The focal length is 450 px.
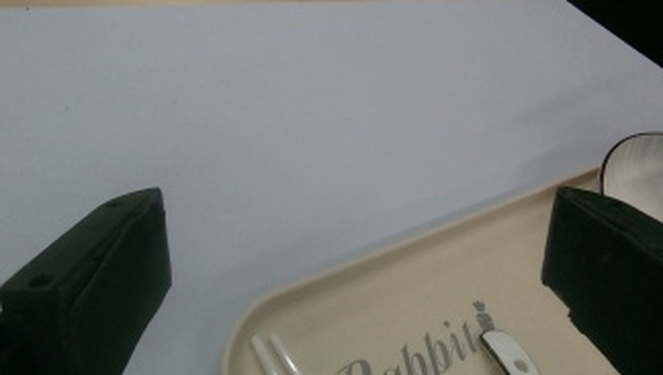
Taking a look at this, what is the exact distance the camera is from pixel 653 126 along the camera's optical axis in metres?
0.41

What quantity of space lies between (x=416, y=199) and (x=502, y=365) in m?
0.10

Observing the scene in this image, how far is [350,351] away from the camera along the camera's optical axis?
0.18m

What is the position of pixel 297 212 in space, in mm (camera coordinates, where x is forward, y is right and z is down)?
(227, -17, 12)

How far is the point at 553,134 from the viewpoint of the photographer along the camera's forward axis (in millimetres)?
351

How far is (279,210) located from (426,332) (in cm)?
9.0

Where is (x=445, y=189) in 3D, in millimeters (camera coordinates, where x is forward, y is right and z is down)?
(272, 68, 1)

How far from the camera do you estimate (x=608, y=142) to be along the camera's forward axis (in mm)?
369

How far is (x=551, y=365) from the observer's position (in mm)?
210

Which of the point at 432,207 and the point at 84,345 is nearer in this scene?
the point at 84,345

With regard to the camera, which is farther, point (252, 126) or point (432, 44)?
point (432, 44)

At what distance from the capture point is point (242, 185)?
227mm

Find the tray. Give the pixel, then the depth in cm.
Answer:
[412,281], 21.6 cm

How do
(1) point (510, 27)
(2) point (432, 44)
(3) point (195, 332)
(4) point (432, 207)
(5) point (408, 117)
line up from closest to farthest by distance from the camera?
(3) point (195, 332), (4) point (432, 207), (5) point (408, 117), (2) point (432, 44), (1) point (510, 27)

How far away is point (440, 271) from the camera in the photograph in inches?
8.86

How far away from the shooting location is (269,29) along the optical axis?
328 millimetres

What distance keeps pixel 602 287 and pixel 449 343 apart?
0.13m

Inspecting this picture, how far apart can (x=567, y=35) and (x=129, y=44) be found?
0.46 meters
